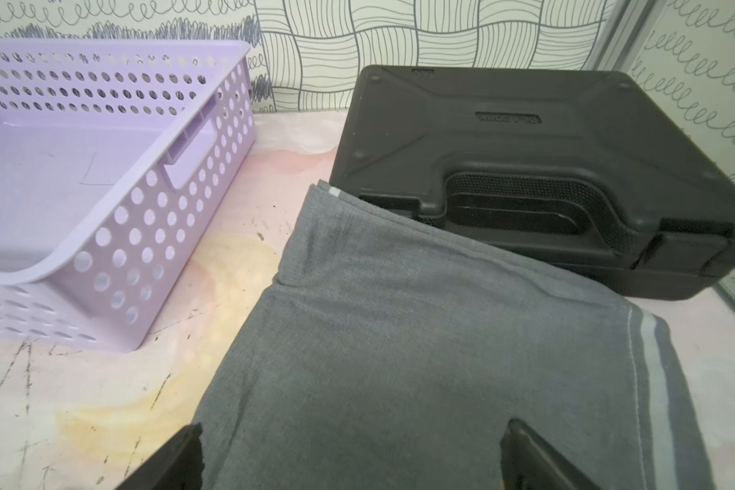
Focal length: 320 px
The left/right gap between the gripper fingers and the grey cloth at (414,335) measures 3.8 centimetres right.
In the photo, the lilac basket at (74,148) is found to the left of the gripper.
Along where the gripper points, the separation between its tips and the grey cloth is 9.0 centimetres.
The lilac basket has a depth from the camera of 33.3 centimetres.
